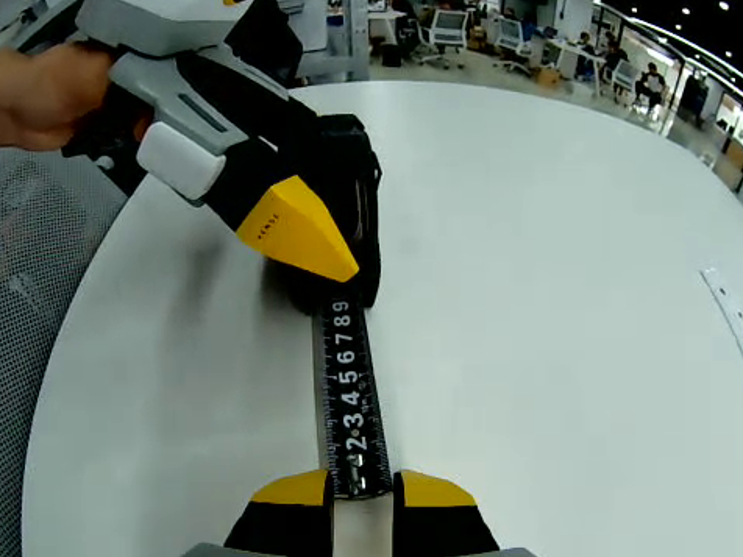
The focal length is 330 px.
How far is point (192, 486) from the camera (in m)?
0.123
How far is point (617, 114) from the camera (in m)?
2.626
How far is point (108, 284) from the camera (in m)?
0.200
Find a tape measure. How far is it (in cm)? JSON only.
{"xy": [348, 393], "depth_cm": 12.7}
